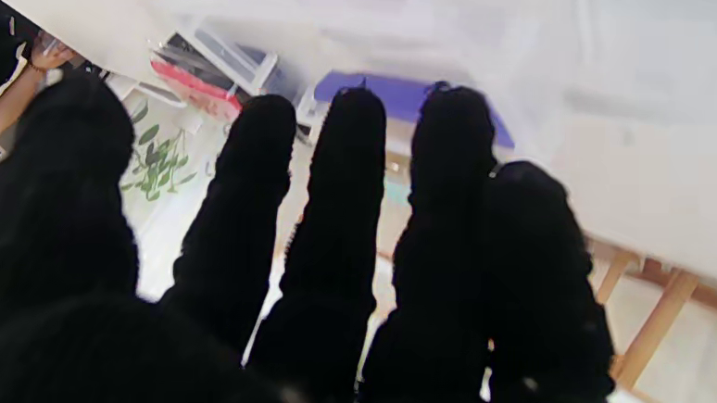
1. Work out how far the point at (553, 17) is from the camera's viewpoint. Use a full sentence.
The distance between the lens and the point at (553, 17) is 235mm.
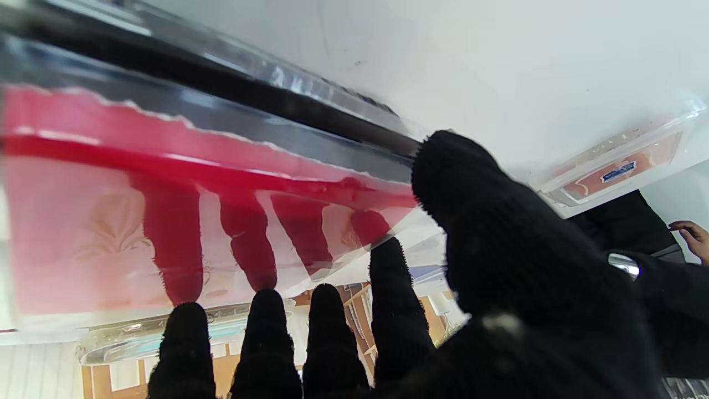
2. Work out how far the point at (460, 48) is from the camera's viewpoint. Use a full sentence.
The distance between the lens and the point at (460, 48) is 134mm.
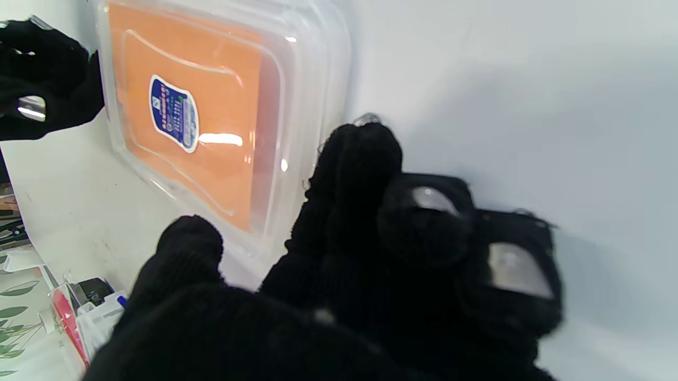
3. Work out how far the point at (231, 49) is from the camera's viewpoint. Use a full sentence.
The distance between the lens and the point at (231, 49) is 138mm.
